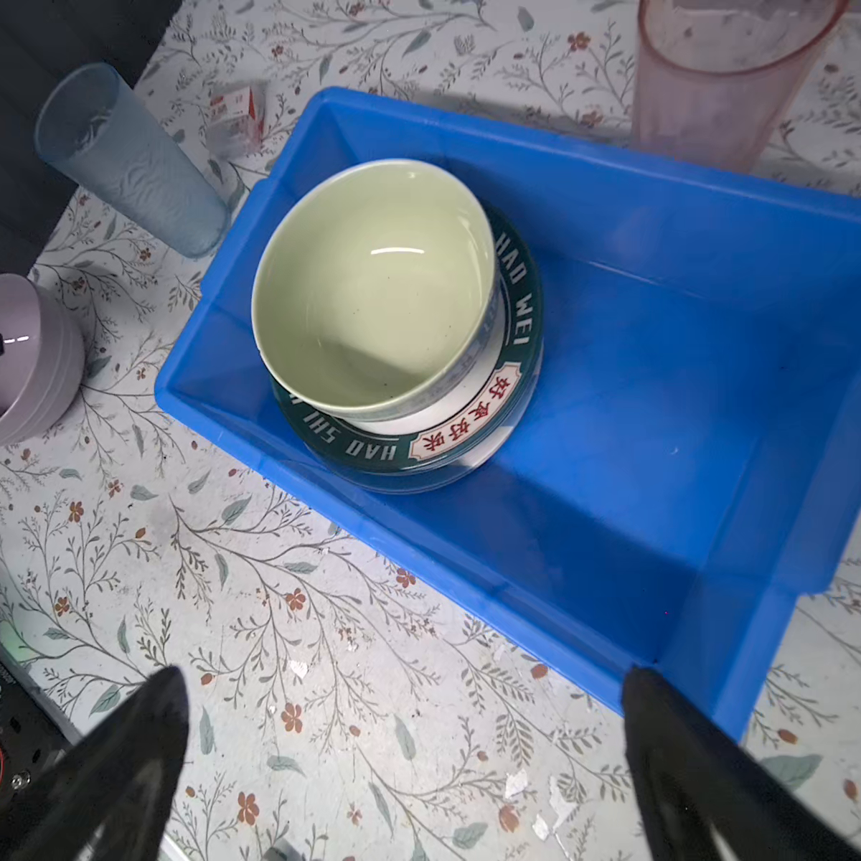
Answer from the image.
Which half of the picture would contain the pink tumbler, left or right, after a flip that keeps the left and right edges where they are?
right
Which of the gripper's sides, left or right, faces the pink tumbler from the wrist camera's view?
right
